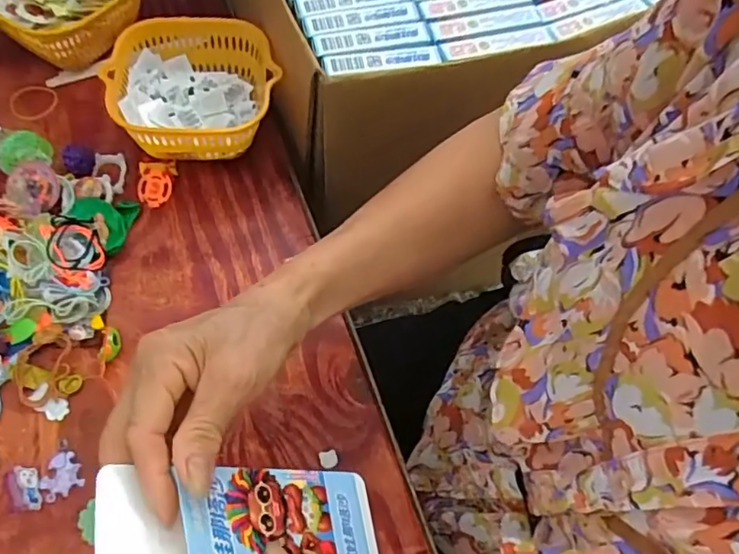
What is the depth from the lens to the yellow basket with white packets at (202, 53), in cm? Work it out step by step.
Edge pixels: (98, 75), (281, 75)
Real span parallel to the image plane ~ 16.4 cm
Span in the image = 281 - 98 = 183 px
Focal length ~ 570 px
Distance from the camera = focal length * real span / span in the image = 570 * 16.4 / 183 = 51.1 cm
